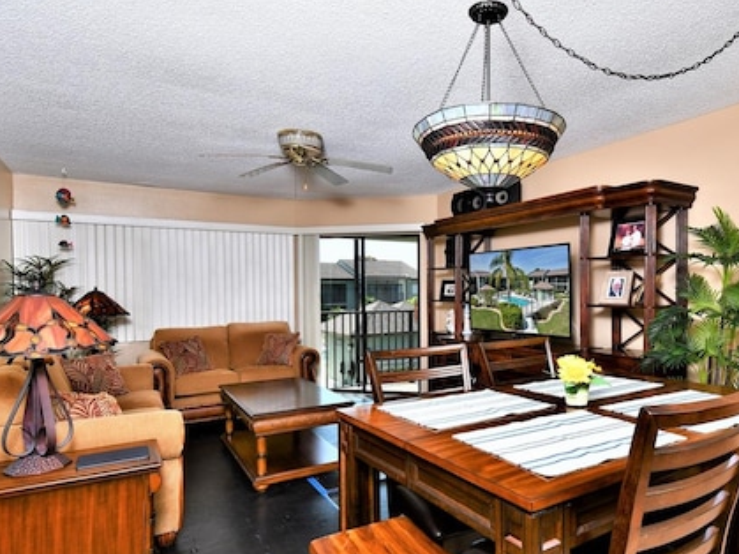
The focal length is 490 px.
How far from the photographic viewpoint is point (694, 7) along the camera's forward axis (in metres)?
1.91

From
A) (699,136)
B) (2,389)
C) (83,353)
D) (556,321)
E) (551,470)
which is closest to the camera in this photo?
(551,470)

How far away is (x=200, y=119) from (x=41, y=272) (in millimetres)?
2806

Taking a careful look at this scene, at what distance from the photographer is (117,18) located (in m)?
2.30

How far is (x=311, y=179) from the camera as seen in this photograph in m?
5.25

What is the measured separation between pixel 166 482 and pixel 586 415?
2.06 meters

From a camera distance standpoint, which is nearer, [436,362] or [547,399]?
[547,399]

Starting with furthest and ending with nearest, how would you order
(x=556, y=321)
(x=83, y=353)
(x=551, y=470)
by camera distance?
(x=83, y=353)
(x=556, y=321)
(x=551, y=470)

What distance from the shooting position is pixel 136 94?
3170 millimetres

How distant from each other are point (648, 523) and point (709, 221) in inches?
106

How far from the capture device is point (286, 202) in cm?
648

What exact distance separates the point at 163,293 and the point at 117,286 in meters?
0.43

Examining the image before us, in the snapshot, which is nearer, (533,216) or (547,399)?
(547,399)

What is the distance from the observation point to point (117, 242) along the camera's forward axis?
5.73m

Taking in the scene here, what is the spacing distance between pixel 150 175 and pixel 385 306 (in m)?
2.95

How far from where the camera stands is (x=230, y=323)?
608cm

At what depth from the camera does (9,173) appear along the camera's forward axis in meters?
5.22

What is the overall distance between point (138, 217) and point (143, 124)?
2.33 metres

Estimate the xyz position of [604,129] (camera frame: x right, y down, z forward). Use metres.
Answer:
(1.74, -1.09, 3.45)

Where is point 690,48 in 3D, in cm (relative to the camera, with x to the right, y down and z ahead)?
(157, -112, 223)

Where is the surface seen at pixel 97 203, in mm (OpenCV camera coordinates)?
(-2782, -752, 5695)

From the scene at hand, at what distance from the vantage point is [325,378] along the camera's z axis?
21.6 feet
